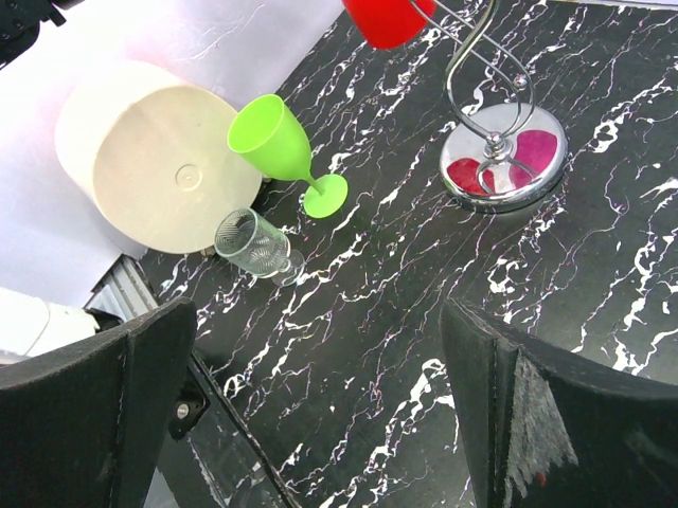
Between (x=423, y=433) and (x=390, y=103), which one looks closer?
(x=423, y=433)

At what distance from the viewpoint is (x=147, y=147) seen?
20.30 inches

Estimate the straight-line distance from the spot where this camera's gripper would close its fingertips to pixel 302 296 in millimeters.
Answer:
412

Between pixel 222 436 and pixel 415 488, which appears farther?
pixel 222 436

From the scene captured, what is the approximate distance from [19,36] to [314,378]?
42.6cm

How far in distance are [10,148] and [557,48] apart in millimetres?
787

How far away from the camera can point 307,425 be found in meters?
0.475

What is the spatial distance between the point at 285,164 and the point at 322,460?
1.113 ft

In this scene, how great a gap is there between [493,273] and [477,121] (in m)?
0.197

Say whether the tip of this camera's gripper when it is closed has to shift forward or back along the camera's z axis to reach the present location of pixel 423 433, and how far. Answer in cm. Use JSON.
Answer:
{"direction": "forward", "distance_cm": 26.3}

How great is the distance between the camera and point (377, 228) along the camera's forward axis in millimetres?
546

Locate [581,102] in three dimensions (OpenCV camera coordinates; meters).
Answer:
(0.282, -0.182, 0.482)

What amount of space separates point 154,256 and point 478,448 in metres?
0.760

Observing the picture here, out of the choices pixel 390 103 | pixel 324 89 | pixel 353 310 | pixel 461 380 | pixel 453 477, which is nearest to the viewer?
pixel 461 380

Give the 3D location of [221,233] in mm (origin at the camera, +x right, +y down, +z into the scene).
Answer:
(-146, -31, 517)

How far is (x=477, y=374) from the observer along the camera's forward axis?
0.370 ft

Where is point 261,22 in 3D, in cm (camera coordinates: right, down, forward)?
(-14.3, -42.7, 75.1)

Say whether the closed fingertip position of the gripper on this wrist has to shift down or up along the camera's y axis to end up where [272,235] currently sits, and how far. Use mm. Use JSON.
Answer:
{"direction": "up", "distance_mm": 44}

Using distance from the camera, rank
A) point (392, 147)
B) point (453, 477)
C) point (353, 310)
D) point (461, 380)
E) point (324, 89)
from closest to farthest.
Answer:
point (461, 380), point (453, 477), point (353, 310), point (392, 147), point (324, 89)

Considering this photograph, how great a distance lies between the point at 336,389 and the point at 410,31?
1.277ft

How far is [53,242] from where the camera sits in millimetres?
721

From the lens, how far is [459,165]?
1.642 ft

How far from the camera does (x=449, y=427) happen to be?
0.403 m

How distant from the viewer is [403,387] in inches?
17.36

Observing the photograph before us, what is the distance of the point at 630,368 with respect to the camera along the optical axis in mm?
353

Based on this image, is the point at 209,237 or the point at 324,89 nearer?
the point at 209,237

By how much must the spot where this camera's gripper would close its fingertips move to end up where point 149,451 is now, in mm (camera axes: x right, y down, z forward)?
(-42, 35, -40)
